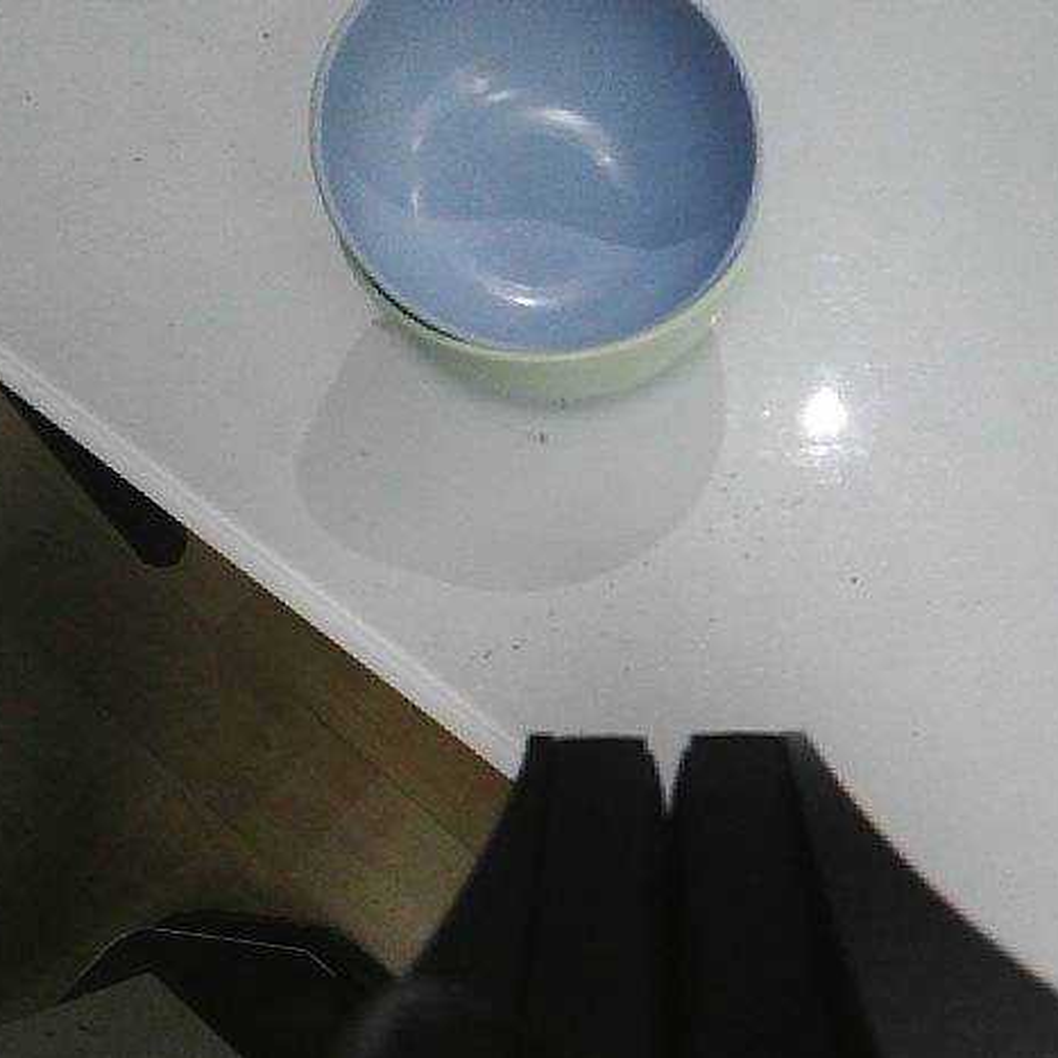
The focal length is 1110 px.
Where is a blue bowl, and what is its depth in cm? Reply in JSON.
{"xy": [535, 164], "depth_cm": 38.9}
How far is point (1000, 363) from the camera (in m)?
0.389
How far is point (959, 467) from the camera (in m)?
0.371
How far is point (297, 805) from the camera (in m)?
1.079
